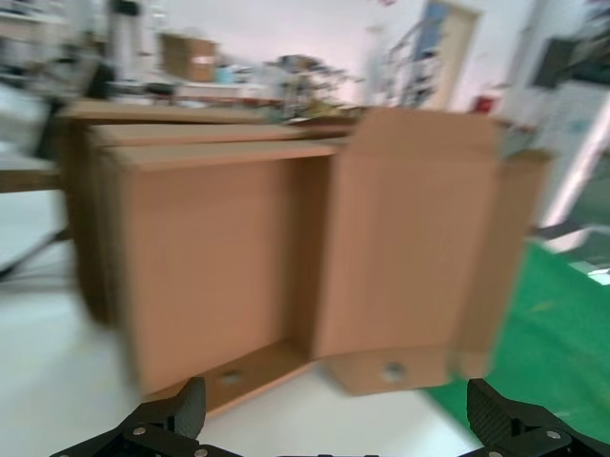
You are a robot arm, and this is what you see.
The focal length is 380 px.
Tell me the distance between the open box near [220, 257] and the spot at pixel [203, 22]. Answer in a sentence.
The real-world distance between the open box near [220, 257] and the spot at pixel [203, 22] is approximately 455.8 centimeters.
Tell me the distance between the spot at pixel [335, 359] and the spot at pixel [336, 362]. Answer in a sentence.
The real-world distance between the spot at pixel [335, 359] and the spot at pixel [336, 362] is approximately 0.4 centimeters.
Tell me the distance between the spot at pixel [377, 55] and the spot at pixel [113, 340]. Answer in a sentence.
The real-world distance between the spot at pixel [377, 55] and the spot at pixel [113, 340] is approximately 575.2 centimeters.
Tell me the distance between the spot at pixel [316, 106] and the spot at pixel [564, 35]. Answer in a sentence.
The real-world distance between the spot at pixel [316, 106] and the spot at pixel [564, 35] is approximately 420.5 centimeters.
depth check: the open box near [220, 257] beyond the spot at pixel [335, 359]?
no
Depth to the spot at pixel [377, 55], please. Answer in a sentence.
The spot at pixel [377, 55] lies at roughly 536.6 centimeters from the camera.
